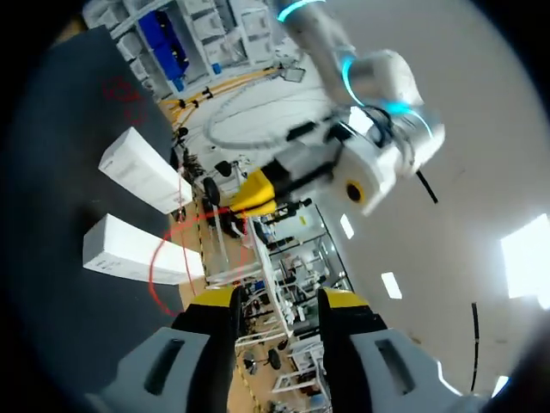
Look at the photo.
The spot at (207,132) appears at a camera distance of 2.44 m.
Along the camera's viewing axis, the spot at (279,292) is 1.74 m out.
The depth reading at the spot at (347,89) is 0.25 m.
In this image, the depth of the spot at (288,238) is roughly 5.32 m.
